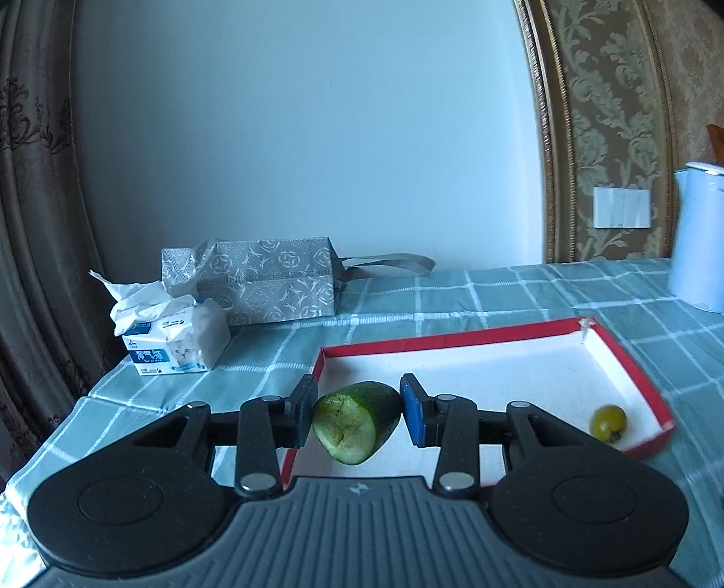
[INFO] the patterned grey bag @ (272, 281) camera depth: 0.50 m
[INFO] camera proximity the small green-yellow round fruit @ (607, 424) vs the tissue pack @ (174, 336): the small green-yellow round fruit
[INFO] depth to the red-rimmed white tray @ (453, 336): 0.36 m
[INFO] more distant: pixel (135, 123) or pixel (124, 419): pixel (135, 123)
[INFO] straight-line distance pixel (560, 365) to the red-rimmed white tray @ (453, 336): 0.13 m
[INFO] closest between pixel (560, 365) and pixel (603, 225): pixel (560, 365)
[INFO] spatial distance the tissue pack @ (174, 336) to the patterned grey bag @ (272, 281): 0.17 m
